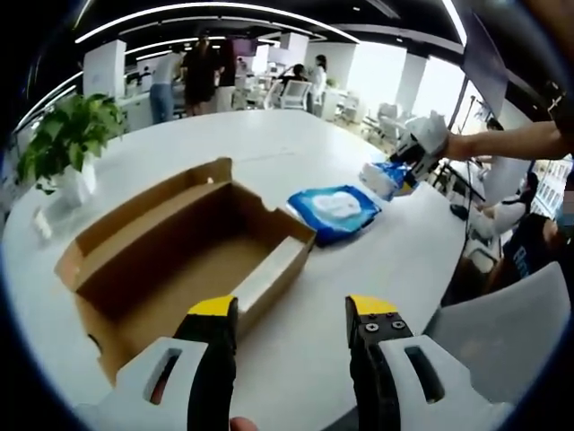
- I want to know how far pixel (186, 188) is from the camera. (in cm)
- 35 centimetres
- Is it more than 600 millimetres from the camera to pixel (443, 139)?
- no
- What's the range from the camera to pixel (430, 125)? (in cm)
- 24 centimetres
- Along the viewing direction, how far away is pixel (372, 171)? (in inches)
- 14 inches
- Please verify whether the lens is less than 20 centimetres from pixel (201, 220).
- no
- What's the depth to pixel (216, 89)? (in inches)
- 84 inches
